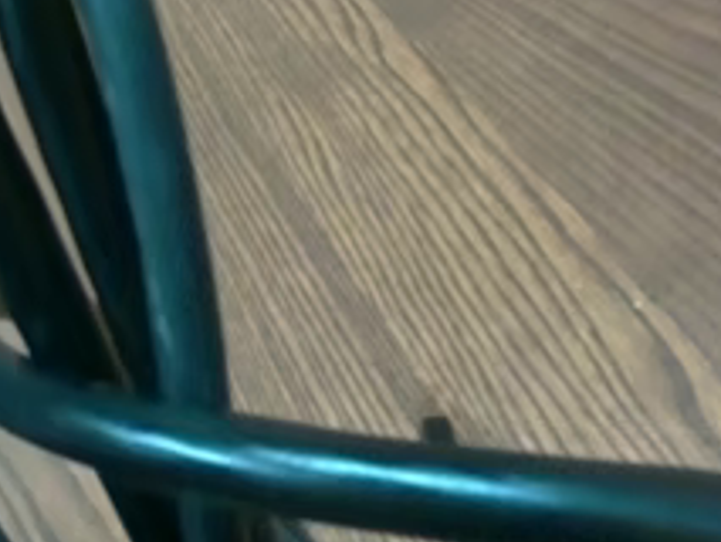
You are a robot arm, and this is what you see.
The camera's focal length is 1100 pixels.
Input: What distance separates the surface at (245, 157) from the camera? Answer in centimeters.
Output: 44.0
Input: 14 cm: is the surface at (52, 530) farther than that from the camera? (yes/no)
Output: yes
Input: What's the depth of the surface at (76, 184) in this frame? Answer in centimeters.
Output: 7.8
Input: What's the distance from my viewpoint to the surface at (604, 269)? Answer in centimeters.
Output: 36.7
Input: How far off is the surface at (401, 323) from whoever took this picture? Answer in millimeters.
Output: 370
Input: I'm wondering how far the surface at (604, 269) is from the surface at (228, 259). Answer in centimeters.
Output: 13.1
